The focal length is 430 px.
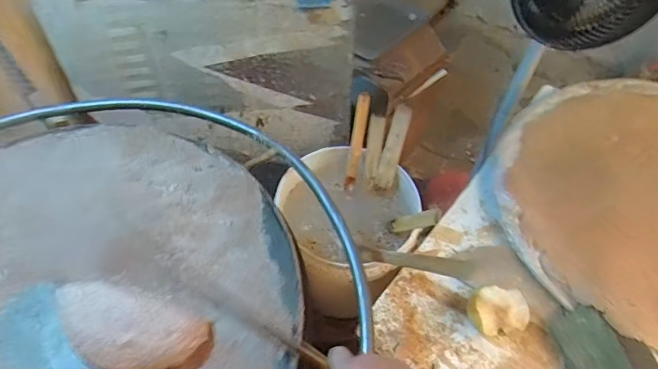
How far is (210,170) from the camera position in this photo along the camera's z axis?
658mm

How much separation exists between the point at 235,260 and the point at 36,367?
0.804ft

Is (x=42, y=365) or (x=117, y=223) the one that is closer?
(x=42, y=365)

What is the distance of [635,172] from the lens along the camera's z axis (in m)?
0.87

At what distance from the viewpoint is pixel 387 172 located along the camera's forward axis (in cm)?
89.1

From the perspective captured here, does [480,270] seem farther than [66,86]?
No

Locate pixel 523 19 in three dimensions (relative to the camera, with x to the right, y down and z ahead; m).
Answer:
(0.403, -0.342, 0.888)

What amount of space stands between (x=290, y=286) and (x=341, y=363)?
0.13m

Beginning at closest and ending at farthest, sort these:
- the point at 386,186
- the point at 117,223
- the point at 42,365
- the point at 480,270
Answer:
the point at 42,365 → the point at 117,223 → the point at 480,270 → the point at 386,186

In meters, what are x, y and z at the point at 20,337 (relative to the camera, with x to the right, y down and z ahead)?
(-0.360, 0.179, 0.500)

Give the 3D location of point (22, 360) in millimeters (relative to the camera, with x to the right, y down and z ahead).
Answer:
(-347, 200, 485)

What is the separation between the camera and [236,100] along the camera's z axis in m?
0.98

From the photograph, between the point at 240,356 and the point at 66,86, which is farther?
the point at 66,86

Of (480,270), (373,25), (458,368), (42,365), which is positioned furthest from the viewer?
(373,25)

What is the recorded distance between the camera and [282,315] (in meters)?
0.52

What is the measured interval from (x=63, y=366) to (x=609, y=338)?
2.469 ft

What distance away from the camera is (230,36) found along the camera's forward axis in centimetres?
86.9

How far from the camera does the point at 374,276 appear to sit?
770 millimetres

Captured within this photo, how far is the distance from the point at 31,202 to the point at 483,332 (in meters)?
0.70

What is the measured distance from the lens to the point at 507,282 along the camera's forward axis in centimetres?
74.9

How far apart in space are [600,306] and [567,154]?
463 mm

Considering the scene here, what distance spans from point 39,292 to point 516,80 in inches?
44.91

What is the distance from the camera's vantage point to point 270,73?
943mm
